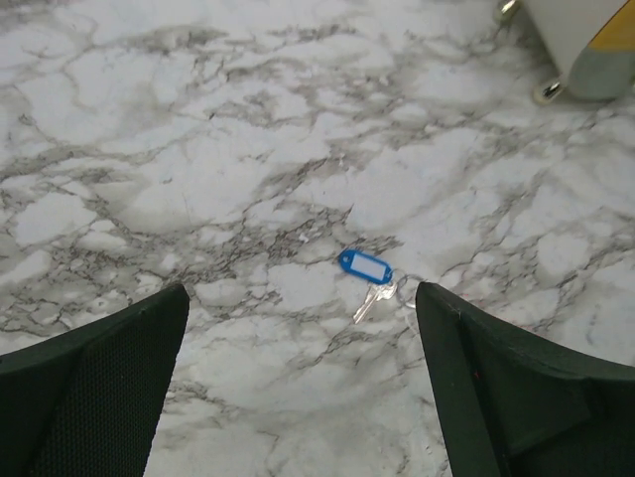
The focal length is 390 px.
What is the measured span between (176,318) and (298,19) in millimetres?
400

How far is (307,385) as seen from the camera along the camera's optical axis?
0.993 ft

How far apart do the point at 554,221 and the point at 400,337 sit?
215 millimetres

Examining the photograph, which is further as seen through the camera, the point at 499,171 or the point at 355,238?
the point at 499,171

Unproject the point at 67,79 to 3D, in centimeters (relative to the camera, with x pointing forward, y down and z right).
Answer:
(34.9, -14.9, -23.0)

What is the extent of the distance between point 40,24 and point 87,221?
0.21m

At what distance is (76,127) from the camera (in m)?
0.34

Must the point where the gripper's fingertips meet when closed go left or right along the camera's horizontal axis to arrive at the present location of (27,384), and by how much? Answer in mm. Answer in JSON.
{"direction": "left", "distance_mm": 43}

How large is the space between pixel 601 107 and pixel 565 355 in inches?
20.70

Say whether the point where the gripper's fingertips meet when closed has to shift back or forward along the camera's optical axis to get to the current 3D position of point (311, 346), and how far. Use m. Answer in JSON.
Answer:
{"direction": "forward", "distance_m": 0.164}

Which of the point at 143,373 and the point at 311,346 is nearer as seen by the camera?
the point at 143,373

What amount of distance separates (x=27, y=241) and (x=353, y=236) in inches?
10.32

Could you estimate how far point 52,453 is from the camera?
0.07 meters

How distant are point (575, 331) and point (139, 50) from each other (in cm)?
49.7

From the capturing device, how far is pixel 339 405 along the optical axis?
0.991 ft

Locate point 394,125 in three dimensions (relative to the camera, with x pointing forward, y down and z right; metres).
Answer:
(0.402, -0.122, 0.076)

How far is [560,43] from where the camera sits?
0.39 metres

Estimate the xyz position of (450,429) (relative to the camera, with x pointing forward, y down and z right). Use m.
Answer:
(0.115, 0.055, 0.039)

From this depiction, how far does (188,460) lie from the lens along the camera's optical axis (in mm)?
271

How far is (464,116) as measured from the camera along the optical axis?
42.4cm

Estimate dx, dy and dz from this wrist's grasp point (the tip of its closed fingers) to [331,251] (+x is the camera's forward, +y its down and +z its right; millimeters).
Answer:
(194, -11, 17)

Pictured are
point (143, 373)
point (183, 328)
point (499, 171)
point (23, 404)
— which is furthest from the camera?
point (499, 171)

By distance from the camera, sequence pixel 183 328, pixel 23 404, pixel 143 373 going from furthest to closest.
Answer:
pixel 183 328
pixel 143 373
pixel 23 404

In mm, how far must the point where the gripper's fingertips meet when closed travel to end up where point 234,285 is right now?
180

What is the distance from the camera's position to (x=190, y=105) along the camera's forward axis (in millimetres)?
364

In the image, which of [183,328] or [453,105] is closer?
[183,328]

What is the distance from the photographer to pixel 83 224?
1.017 feet
